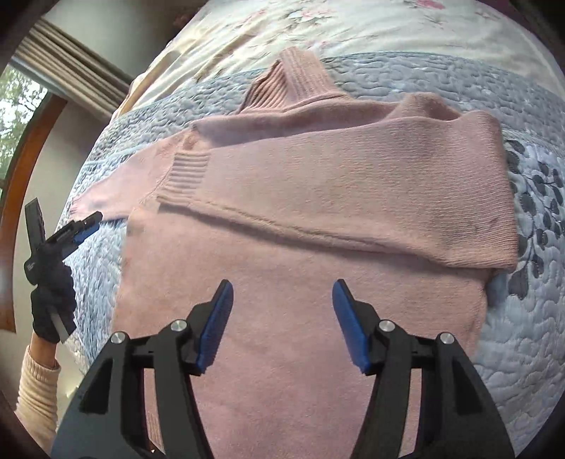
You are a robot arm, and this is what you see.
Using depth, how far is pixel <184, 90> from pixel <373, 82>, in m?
0.390 metres.

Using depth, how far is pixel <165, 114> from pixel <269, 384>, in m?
0.503 metres.

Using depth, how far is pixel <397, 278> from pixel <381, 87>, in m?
0.238 metres.

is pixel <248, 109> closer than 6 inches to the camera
No.

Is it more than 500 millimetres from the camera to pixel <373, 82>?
No.

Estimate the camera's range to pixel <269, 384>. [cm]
15.8 centimetres.

